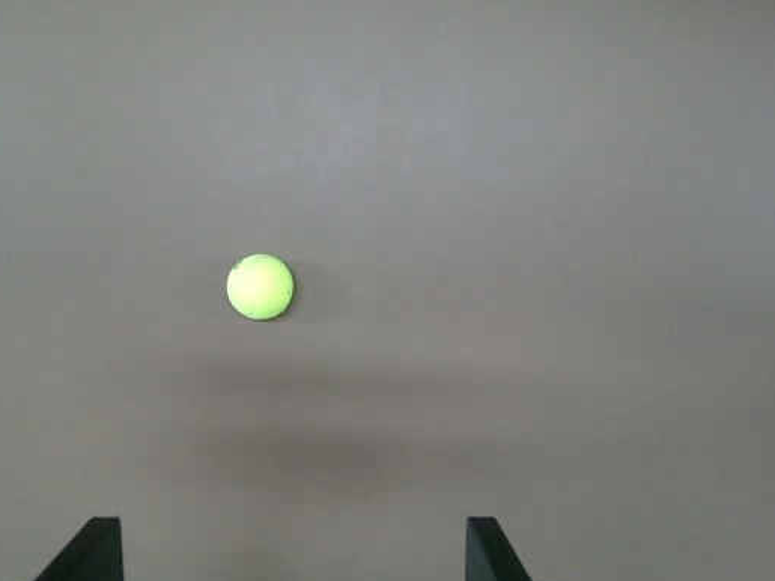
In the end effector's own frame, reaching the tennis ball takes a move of 6 centimeters to the left, 5 centimeters up and 41 centimeters forward.
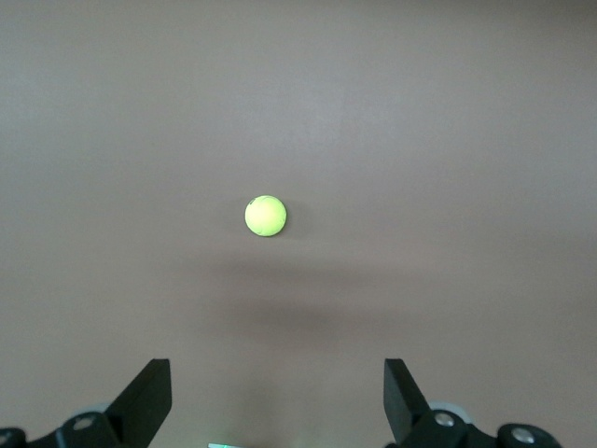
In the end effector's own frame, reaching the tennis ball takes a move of 4 centimeters to the left, 5 centimeters up and 41 centimeters forward.
